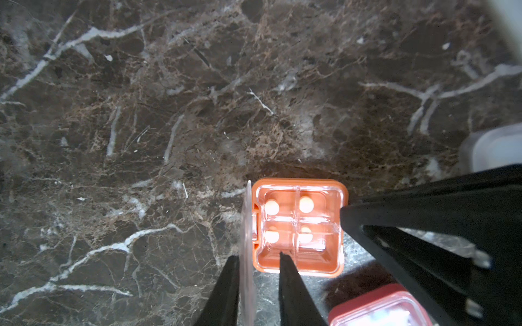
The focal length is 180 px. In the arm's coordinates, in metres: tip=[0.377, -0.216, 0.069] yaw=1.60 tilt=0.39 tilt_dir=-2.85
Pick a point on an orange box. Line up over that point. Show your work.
Orange box: at (296, 226)
Spot straight below the gripper: (264, 228)
Error right in the picture ≈ 0.024 m
Error up in the picture ≈ 0.001 m
Picture right, in the arm's axes = (cos(yaw), sin(yaw)) = (cos(1.60), sin(1.60)) = (-0.029, 1.000)
Picture up, in the arm's axes = (-sin(yaw), cos(yaw)) = (-1.000, -0.029)
Move = error right × picture right + error up × picture up = 0.024 × (-0.029, 1.000) + 0.001 × (-1.000, -0.029) = (-0.002, 0.024) m
Goal = tip + move = (0.377, -0.216) + (-0.002, 0.024) = (0.375, -0.192) m
Distance to move = √((-0.002)² + 0.024²) = 0.024 m
Lined up already (within 0.02 m)? 0.024 ≥ 0.02, so no
